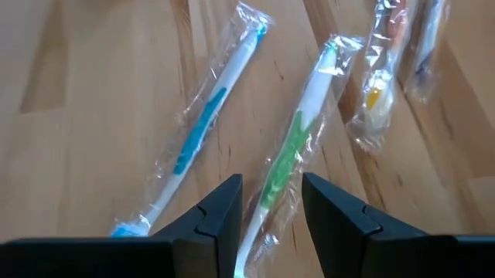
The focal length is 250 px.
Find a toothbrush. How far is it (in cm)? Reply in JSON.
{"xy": [312, 101], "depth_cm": 15.9}
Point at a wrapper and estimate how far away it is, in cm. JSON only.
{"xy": [250, 23], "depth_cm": 18.5}
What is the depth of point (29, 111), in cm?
17.0
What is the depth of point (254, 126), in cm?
15.9
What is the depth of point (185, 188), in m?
0.148
